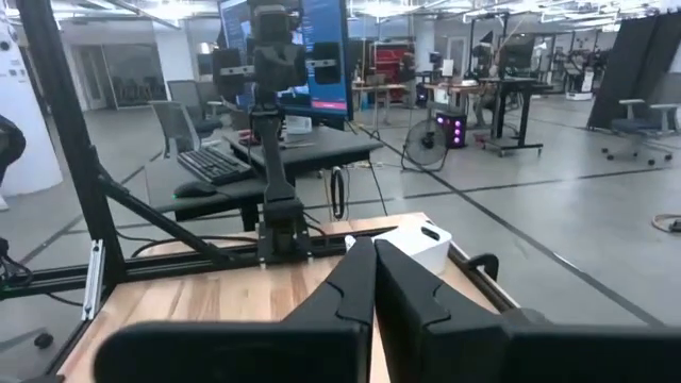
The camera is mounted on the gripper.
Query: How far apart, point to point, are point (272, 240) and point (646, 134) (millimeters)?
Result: 5380 mm.
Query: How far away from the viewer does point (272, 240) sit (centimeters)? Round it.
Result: 80 cm.
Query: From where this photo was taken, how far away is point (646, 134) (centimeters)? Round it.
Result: 430 cm.
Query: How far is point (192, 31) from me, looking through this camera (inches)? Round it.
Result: 180 in.
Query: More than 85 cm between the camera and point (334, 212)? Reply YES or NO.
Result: YES.
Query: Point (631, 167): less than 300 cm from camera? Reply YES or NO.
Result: NO.
